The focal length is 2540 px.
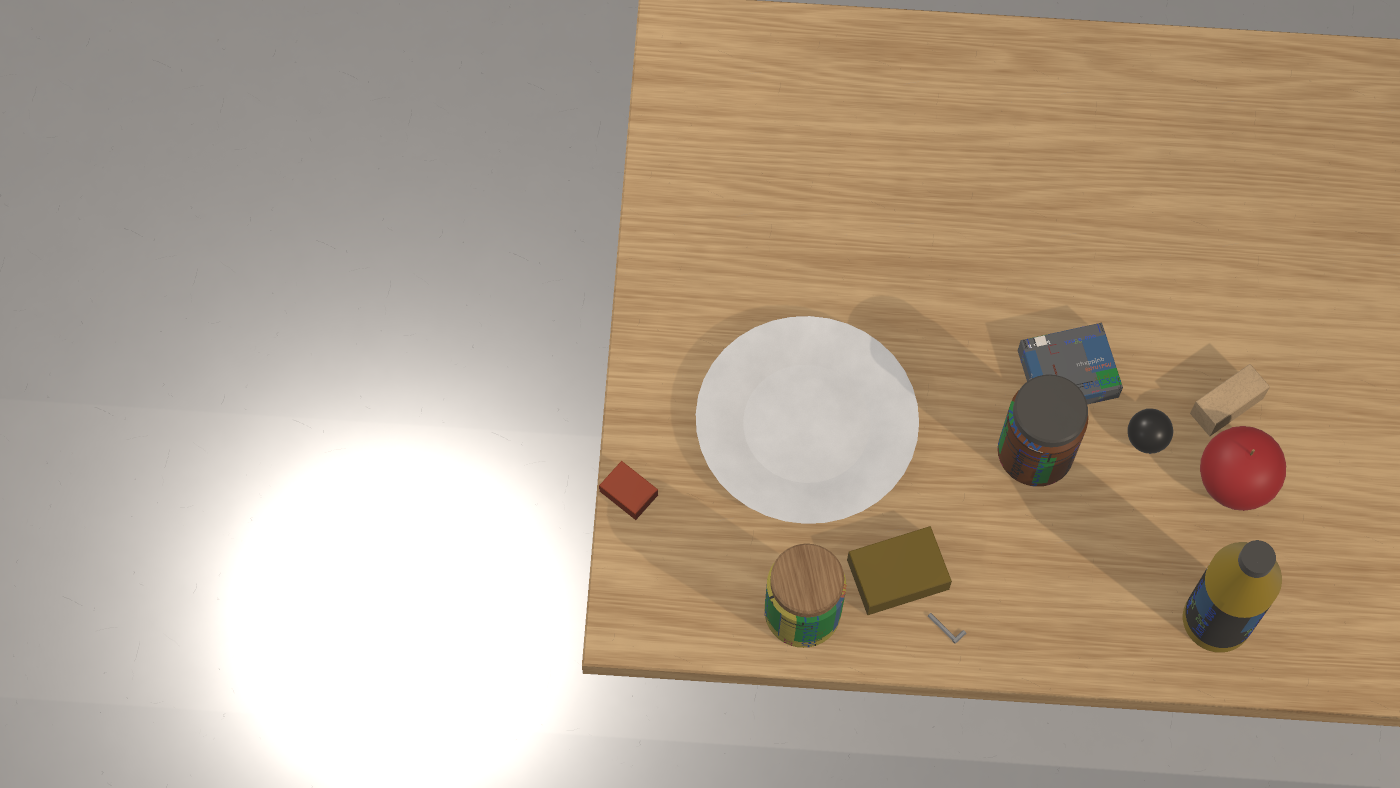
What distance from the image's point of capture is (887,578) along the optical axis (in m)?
2.33

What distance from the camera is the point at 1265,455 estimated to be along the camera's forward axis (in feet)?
7.66

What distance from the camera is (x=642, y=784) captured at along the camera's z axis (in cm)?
306.9

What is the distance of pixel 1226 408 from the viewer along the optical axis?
239.5cm

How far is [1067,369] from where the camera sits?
2.42 metres

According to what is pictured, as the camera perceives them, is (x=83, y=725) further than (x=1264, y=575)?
Yes

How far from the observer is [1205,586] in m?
2.25

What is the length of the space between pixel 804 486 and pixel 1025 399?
9.03 inches

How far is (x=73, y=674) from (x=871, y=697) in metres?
0.98

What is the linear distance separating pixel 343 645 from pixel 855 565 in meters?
1.00

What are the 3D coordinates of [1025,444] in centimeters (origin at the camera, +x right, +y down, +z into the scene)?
(29.7, 4.6, 231.3)

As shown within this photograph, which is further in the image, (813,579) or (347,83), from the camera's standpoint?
(347,83)

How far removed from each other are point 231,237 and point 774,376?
1.16m

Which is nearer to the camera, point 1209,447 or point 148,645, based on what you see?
point 1209,447

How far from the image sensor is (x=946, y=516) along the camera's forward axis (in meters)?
2.39

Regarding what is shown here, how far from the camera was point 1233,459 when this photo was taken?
7.660 feet

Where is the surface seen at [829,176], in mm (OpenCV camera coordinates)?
(129, -216, 2521)
